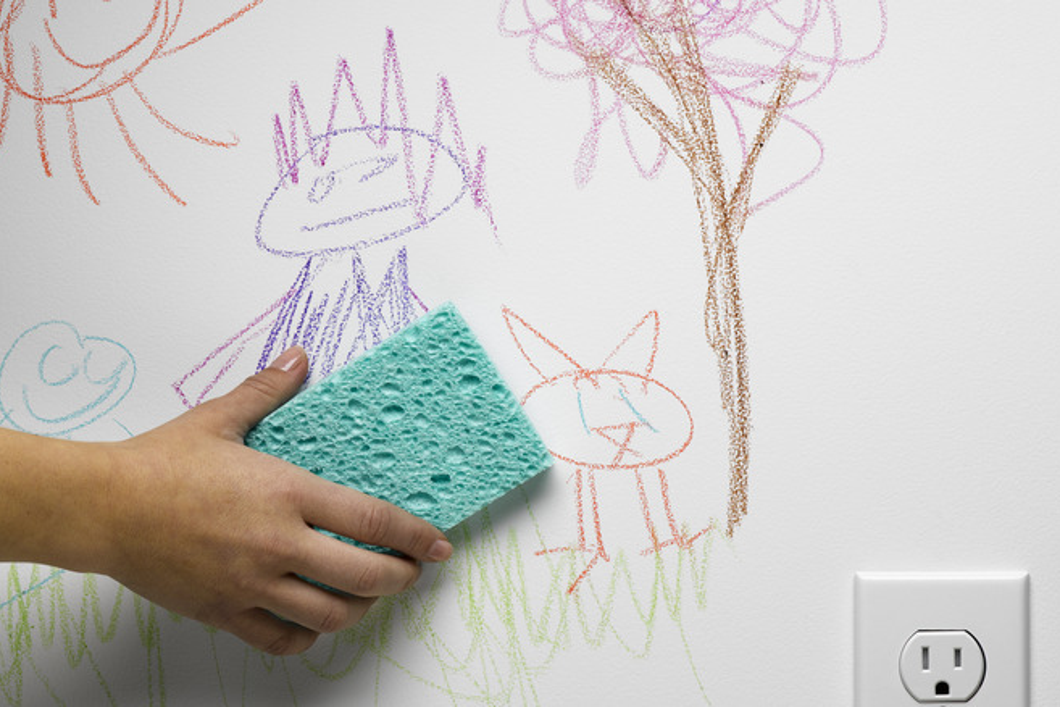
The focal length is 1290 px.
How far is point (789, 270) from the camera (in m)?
0.527
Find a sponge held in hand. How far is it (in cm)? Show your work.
Position in the image: (413, 423)
Edge pixels: (262, 420), (536, 433)
Apparent size = sqrt((536 - 262)^2 + (433 - 420)^2) = 274 px
Physical size ≈ 10.9 cm
Distance = focal length * physical size / apparent size = 1290 * 10.9 / 274 = 51.3 cm
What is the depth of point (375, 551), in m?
0.509
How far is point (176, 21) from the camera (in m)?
0.540
